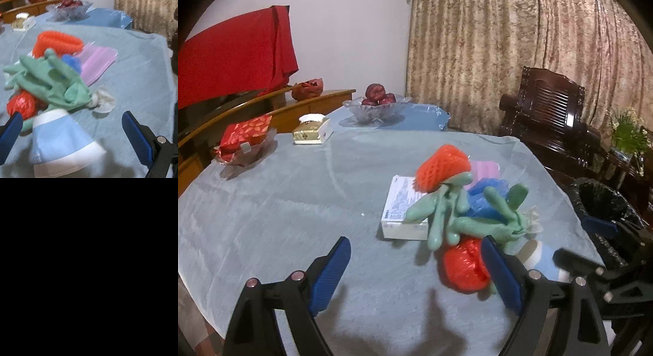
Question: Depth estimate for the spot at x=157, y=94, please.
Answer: 22.0 centimeters.

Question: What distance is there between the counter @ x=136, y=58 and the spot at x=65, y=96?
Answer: 23.2 centimeters.

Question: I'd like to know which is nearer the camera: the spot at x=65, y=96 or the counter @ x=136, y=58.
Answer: The spot at x=65, y=96.

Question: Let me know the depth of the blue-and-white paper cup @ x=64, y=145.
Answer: 13.3 centimeters.

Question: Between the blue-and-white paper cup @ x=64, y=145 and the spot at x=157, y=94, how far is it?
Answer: 18.5 centimeters.

